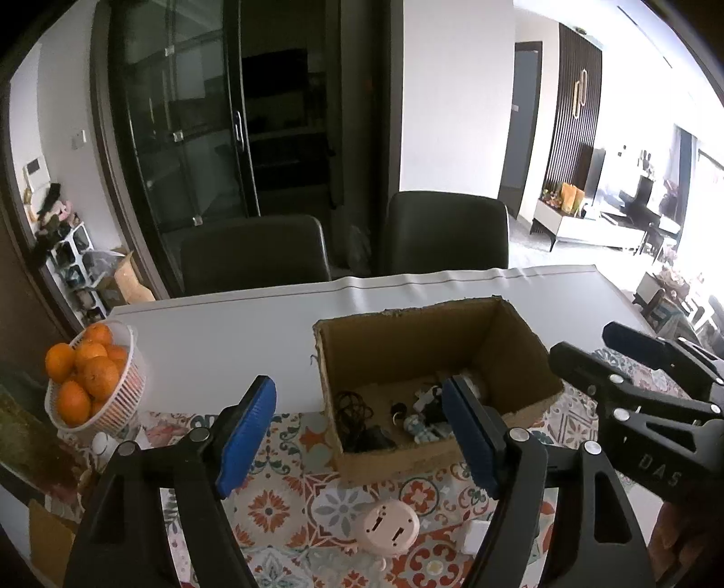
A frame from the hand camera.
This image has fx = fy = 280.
The point at (407, 163) or the point at (329, 353), which one's closer?
(1) the point at (407, 163)
(2) the point at (329, 353)
(2) the point at (329, 353)

Can you tell me which is farther away, the point at (226, 175) or the point at (310, 372)?
(1) the point at (310, 372)
(2) the point at (226, 175)
(2) the point at (226, 175)

Of the two, the point at (354, 459) and the point at (486, 246), which is closest to the camera?
(1) the point at (354, 459)
(2) the point at (486, 246)
(1) the point at (354, 459)

